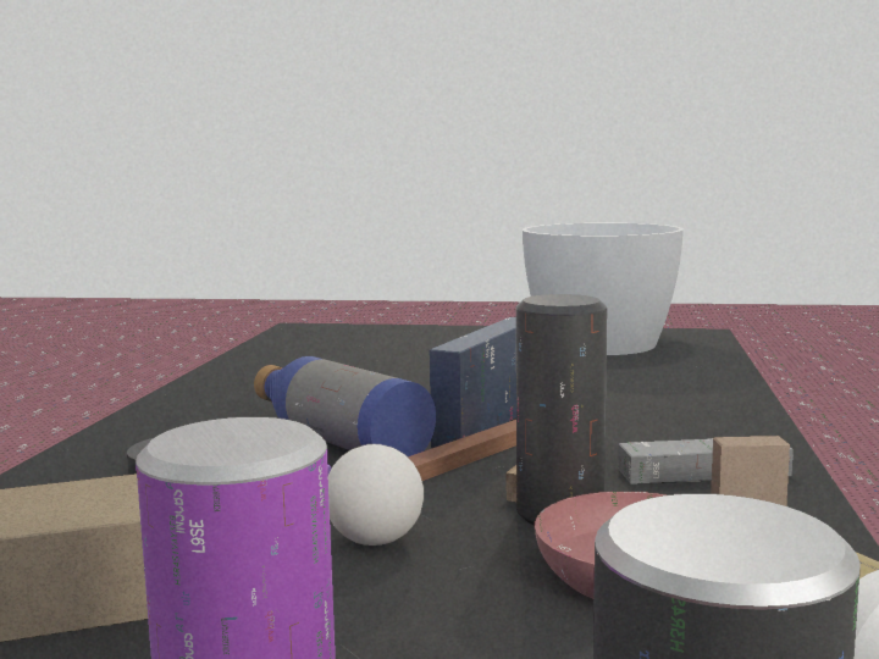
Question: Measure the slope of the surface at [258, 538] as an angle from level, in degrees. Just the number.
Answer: 90

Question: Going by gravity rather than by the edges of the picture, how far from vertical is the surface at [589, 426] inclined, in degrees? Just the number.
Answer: 0

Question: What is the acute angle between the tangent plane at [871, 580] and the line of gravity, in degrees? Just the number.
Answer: 78

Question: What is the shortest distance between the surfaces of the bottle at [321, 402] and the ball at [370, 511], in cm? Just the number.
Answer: 9

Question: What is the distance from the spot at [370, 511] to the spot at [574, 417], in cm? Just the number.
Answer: 13

